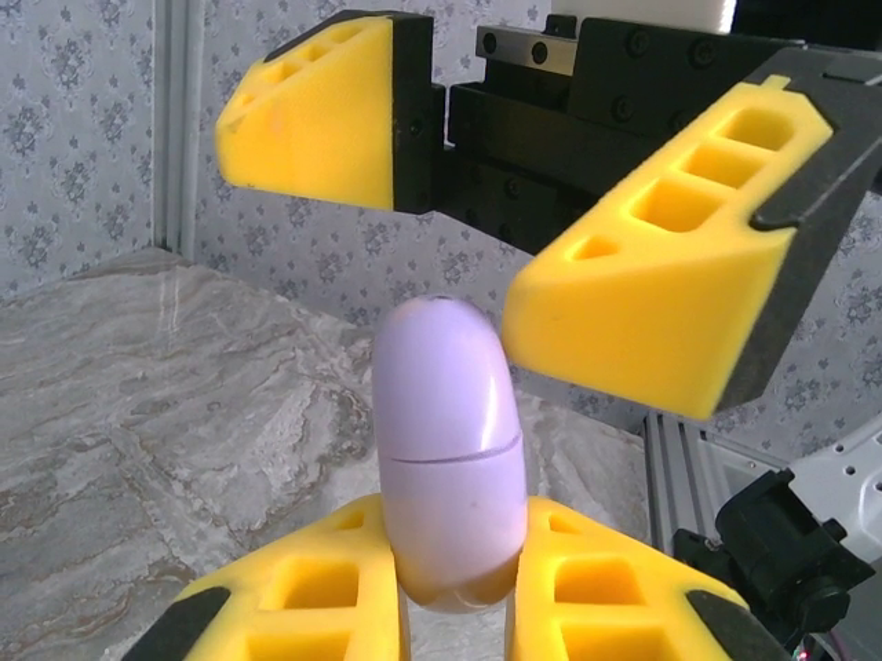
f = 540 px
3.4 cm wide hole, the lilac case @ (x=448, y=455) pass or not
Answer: Yes.
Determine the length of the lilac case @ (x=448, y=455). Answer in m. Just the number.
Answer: 0.04
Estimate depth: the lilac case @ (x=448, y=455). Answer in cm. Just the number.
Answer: 7
